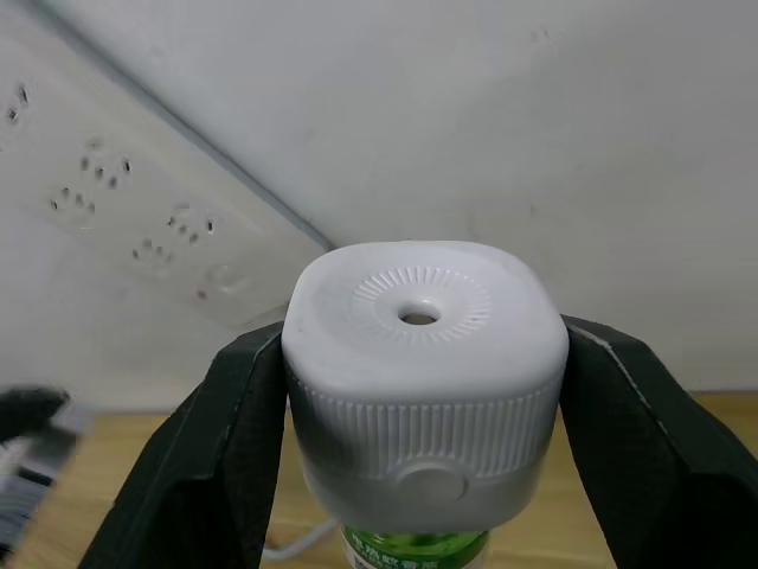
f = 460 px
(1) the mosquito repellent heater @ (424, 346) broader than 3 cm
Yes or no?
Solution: Yes
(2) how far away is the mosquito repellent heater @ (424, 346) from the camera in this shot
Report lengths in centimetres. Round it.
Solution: 8 cm
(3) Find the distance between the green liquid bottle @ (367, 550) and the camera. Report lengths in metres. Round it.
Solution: 0.10 m
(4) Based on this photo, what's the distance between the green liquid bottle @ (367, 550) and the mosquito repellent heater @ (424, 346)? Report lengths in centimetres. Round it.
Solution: 5 cm
